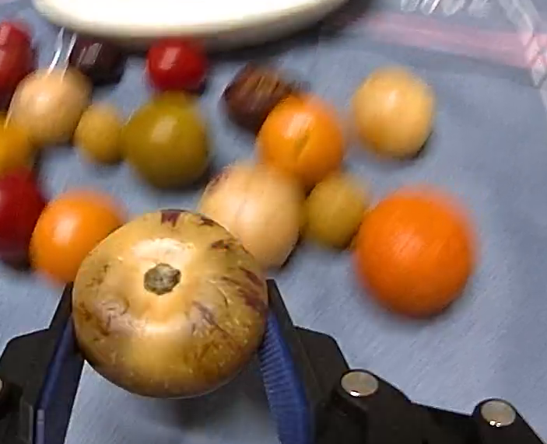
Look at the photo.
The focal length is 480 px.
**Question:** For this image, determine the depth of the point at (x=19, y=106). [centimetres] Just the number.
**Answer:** 21.2

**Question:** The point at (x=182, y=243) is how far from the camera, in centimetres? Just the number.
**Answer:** 10.5

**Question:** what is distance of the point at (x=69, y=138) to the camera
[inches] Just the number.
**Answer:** 8.7

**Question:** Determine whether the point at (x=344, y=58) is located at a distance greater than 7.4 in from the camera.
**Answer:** Yep

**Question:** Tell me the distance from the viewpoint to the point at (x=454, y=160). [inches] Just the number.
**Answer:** 8.5

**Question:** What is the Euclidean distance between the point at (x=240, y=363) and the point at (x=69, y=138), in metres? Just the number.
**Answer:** 0.168

